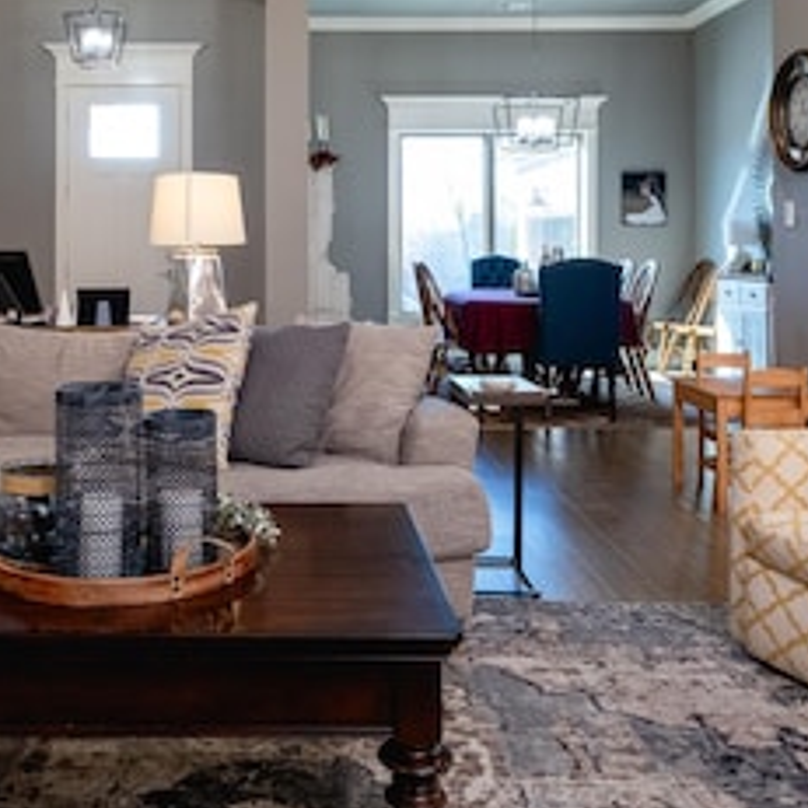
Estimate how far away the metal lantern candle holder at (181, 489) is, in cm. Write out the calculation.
Endpoints: (187, 407), (191, 566)
Physical size: about 28.8 cm
Apparent size = sqrt((191 - 187)^2 + (566 - 407)^2) = 159 px
Focal length: about 1100 px
Distance = focal length * physical size / apparent size = 1100 * 28.8 / 159 = 199.2 cm
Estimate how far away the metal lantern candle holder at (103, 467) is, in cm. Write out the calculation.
Endpoints: (97, 380), (97, 579)
Physical size: about 35.3 cm
Apparent size = 579 - 380 = 199 px
Distance = focal length * physical size / apparent size = 1100 * 35.3 / 199 = 195.1 cm
